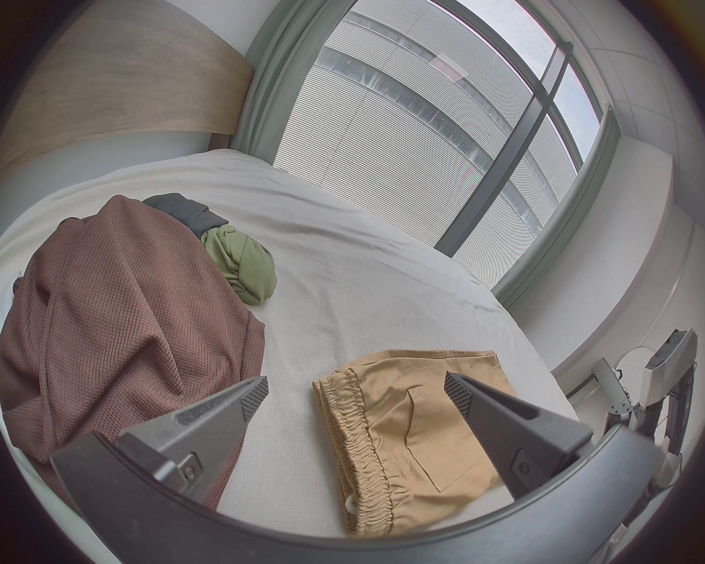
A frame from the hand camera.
> How far apart, point to point, are the spot at pixel (492, 434) and the spot at pixel (468, 361) (cm)? Number only.
37.1
> From where this photo was taken, how far away is the spot at pixel (447, 147) (cm)? Number only.
100.8
> Would you say the spot at pixel (355, 196) is behind the spot at pixel (487, 302), depth-wise, from the camera's view? Return a boolean.
True
> Tell me the distance from the viewpoint to the spot at pixel (353, 382). Give it in cm. Number only.
16.0
> From where this photo was taken, how far away is the spot at pixel (468, 361) (cm)? Number only.
34.3
> Is the distance from the camera to the spot at pixel (339, 451) smaller than the distance from the camera to the spot at pixel (492, 434)? Return a boolean.
False
